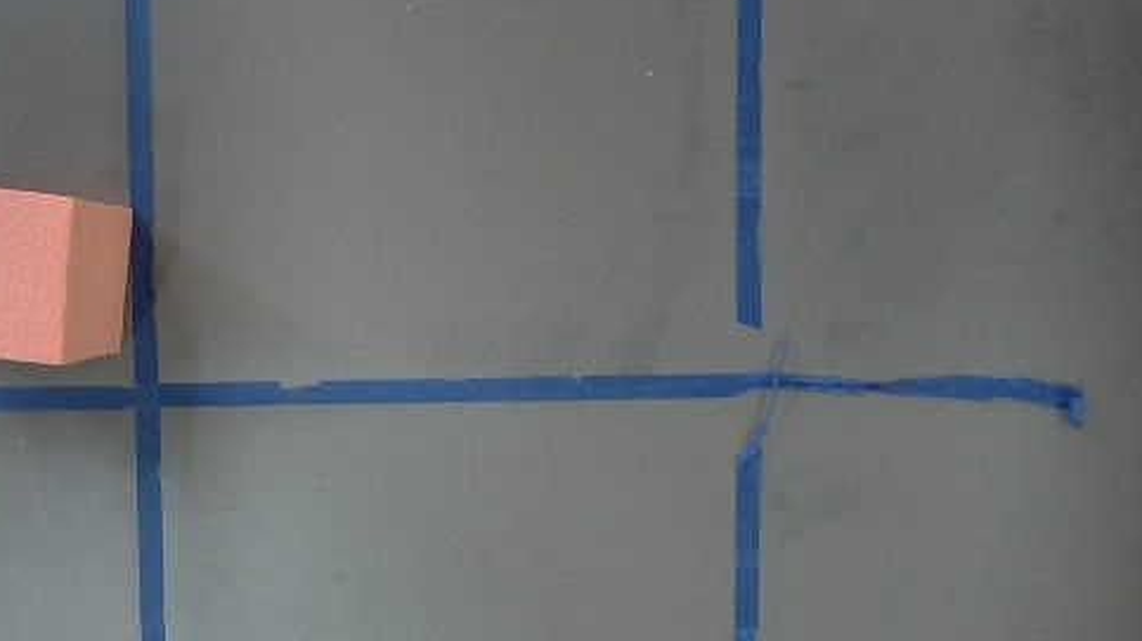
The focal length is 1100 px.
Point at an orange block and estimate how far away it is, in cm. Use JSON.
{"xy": [15, 275], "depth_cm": 37.4}
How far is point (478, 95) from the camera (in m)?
0.43
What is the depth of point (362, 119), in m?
0.43
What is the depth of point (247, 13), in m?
0.43
